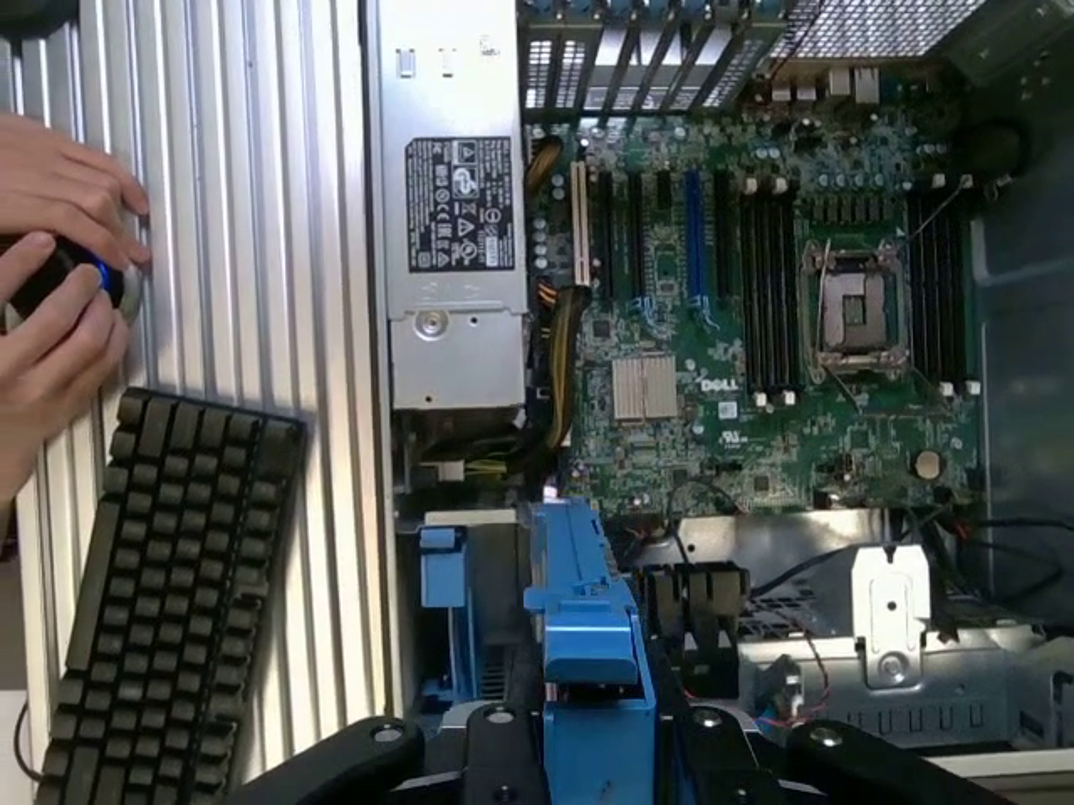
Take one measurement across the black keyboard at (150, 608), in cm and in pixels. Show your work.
Physical size ≈ 12.5 cm
Endpoints: (81, 593), (258, 632)
Size in the image = √((258 − 81)² + (632 − 593)²) = 181 px
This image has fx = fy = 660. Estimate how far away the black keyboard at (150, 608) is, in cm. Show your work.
Distance from the camera = focal length × physical size ÷ size in the image = 660 × 12.5 ÷ 181 = 45.6 cm
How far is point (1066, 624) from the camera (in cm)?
38.2
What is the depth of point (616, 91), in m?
0.432
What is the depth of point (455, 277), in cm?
31.4
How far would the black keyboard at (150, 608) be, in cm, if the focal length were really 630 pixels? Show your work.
Distance from the camera = focal length × physical size ÷ size in the image = 630 × 12.5 ÷ 181 = 43.5 cm
